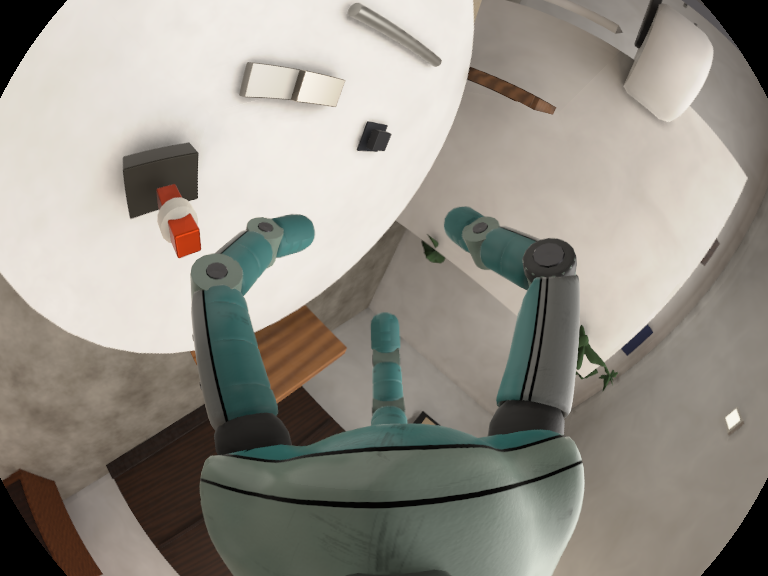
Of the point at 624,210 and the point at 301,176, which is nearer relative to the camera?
the point at 301,176

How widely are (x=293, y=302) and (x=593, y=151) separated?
1387 mm

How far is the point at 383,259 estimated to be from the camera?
3.181 m

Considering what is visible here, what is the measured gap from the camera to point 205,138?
0.248 m

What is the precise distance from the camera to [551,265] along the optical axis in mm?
64

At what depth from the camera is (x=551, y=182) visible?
38.17 inches

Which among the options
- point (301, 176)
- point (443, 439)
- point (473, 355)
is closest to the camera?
point (443, 439)

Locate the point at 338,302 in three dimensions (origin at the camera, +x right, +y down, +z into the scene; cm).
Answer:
(-53.2, 16.9, 298.1)

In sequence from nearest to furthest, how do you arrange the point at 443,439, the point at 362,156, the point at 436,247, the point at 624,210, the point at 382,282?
the point at 443,439 → the point at 362,156 → the point at 624,210 → the point at 436,247 → the point at 382,282

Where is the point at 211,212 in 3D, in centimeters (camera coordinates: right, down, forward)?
(-27.6, -12.1, 33.7)

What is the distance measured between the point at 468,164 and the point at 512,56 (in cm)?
66.1

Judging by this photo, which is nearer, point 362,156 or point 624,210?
point 362,156

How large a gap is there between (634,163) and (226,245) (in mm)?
1428

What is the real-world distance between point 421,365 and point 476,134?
3.117 metres

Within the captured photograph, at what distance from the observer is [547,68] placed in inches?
28.34

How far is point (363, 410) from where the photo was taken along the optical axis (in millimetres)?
2785

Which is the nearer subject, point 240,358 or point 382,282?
point 240,358

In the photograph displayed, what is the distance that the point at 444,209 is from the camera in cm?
136.9

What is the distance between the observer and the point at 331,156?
46.4 centimetres

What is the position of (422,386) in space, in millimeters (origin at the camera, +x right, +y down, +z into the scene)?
(524, 1340, 3312)

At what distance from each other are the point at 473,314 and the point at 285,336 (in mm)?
2600

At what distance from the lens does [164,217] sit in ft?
0.479

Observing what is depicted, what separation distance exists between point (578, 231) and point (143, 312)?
1539 mm
